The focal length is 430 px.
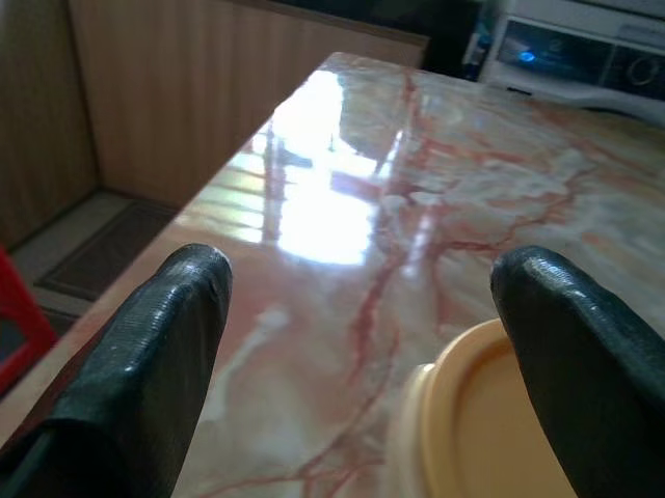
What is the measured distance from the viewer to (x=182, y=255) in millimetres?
94

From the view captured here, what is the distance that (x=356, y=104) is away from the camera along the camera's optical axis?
0.54 meters

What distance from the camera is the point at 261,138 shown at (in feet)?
1.31

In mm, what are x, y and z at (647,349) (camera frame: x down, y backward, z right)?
(15, -63, 47)

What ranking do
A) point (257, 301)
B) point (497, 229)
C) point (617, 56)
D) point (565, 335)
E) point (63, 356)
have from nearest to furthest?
point (565, 335) → point (63, 356) → point (257, 301) → point (497, 229) → point (617, 56)

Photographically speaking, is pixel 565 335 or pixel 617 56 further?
pixel 617 56

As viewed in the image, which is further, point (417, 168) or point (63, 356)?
point (417, 168)

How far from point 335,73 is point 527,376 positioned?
2.056 feet

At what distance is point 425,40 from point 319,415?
1010 millimetres

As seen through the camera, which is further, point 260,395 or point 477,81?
point 477,81

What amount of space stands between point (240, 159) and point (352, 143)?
126mm

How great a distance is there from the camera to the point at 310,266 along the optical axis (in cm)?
26.3

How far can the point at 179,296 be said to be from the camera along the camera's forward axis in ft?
0.25

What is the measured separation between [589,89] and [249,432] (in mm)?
997

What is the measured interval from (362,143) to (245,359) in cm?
29.5

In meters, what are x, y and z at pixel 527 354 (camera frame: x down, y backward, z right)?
(0.022, -0.088, 0.040)

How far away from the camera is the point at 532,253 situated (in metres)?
0.10

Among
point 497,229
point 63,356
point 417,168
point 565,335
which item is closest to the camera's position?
point 565,335

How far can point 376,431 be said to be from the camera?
0.18 metres

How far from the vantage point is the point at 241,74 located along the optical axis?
1.13 metres

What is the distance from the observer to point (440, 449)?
121 millimetres

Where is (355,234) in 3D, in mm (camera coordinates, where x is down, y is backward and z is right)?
(-9, -300, 13)

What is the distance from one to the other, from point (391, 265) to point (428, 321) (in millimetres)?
51
